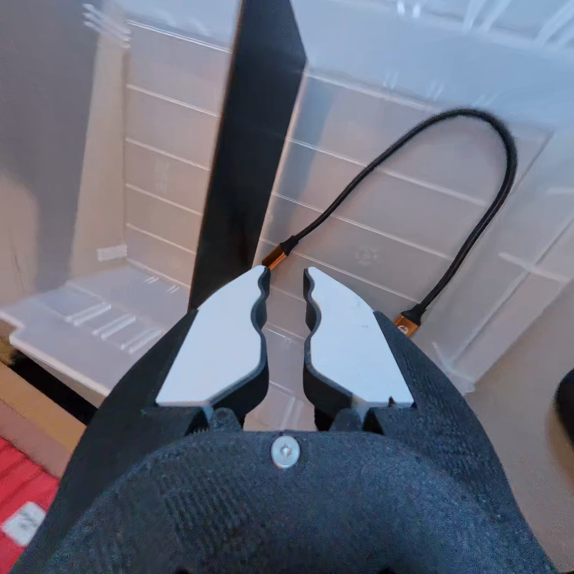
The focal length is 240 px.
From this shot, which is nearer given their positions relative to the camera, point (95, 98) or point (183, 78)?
point (183, 78)

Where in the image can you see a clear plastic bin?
(404, 201)

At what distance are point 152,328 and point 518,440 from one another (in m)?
0.29

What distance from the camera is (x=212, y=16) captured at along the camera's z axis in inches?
5.15

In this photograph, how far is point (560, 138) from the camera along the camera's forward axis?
0.385 feet

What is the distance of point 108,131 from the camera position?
0.19 meters

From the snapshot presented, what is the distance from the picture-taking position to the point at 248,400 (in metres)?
0.07

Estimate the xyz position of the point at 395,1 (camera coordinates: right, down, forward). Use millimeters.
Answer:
(38, -99, 84)

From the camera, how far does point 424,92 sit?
0.422ft

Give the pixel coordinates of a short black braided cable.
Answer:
[509, 157]

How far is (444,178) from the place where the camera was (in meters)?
0.14

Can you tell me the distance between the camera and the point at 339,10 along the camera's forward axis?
0.10m

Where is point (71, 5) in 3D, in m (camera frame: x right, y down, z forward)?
(-0.131, -0.172, 0.147)

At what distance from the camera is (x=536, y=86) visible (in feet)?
0.32

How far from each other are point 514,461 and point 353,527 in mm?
247

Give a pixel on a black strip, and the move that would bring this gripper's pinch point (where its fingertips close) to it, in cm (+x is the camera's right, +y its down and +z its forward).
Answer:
[248, 155], offset (-1.8, -5.4, -2.9)

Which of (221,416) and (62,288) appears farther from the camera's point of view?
(62,288)

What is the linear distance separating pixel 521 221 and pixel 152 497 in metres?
0.18

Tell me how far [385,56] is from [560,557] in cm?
40.7

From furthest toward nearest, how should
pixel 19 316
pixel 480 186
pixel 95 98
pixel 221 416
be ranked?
pixel 95 98 > pixel 19 316 > pixel 480 186 > pixel 221 416
